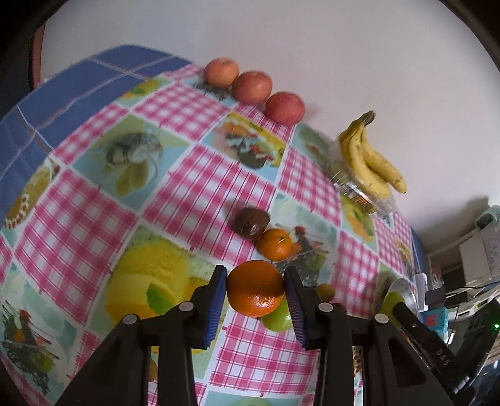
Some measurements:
Does the orange @ 256,285 fail to be nearer the lens than the wrinkled dark fruit @ 250,221?
(A) yes
(B) no
(B) no
With y measured downward from the top of the image, whose center has the lower y number, the wrinkled dark fruit @ 250,221 or the orange @ 256,285?
(A) the wrinkled dark fruit
(B) the orange
(A) the wrinkled dark fruit
In the OpenGL convention, where the camera looks down the negative z axis, which object has the more negative z value, the wrinkled dark fruit @ 250,221 or the orange @ 256,285?
(A) the orange
(B) the wrinkled dark fruit
(B) the wrinkled dark fruit
If objects were handed over in order from the top of the image to the bottom, which of the wrinkled dark fruit @ 250,221 or the orange @ 256,285 would be handed over last?
(A) the wrinkled dark fruit
(B) the orange
(B) the orange
